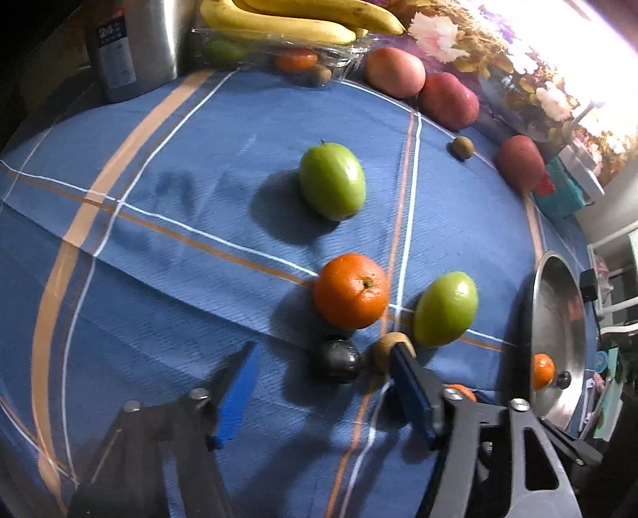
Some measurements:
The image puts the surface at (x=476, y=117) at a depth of 20 centimetres.
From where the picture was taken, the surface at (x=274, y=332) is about 13 centimetres away.
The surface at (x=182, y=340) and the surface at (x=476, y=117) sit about 36 centimetres from each other.
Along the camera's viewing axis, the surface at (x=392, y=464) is 12 centimetres out.
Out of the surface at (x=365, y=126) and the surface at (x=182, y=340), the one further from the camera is the surface at (x=365, y=126).
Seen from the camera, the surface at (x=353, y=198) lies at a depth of 13 centimetres.
